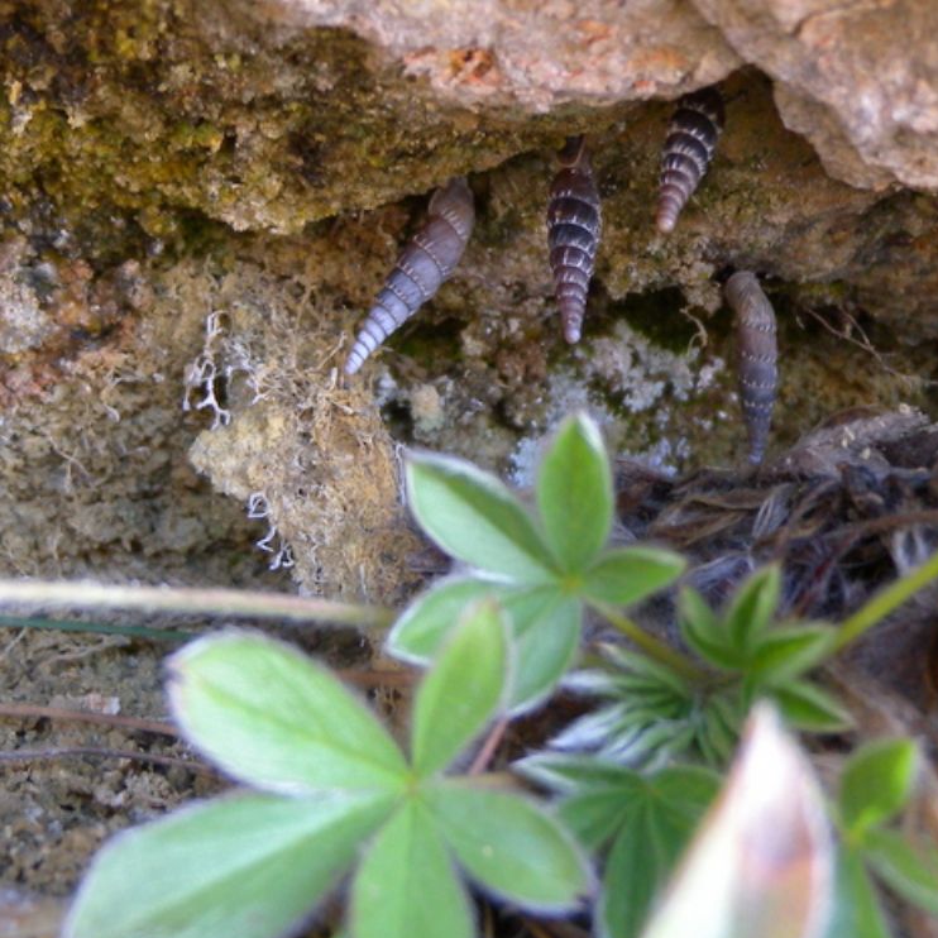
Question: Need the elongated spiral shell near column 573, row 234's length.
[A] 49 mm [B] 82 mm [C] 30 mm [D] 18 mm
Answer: [D] 18 mm

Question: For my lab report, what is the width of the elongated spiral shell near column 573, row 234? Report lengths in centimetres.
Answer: 0.5 cm

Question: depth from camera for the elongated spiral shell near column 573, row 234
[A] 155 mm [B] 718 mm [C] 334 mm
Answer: [A] 155 mm

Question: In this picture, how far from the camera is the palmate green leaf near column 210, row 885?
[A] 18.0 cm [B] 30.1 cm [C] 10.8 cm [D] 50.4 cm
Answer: [C] 10.8 cm

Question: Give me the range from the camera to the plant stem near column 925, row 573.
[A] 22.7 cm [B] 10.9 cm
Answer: [B] 10.9 cm

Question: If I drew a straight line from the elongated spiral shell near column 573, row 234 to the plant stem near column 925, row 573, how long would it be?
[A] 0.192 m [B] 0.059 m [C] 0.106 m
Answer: [B] 0.059 m

